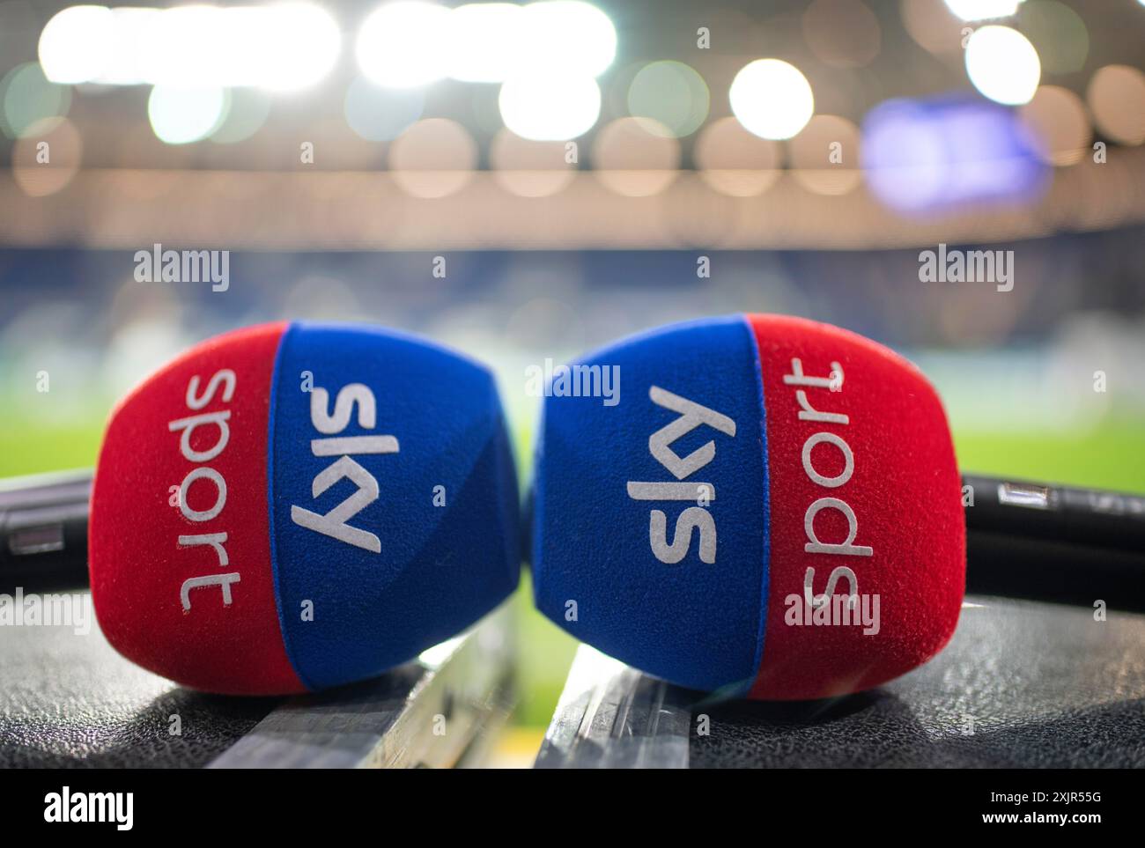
How wide does the hand have to open to take the red and blue microphone near (301, 508) (centimetres)? Digits only. 8.4
From where this photo was taken, how far away is the red and blue microphone near (301, 508) (centimetres)? Digits only. 22.7
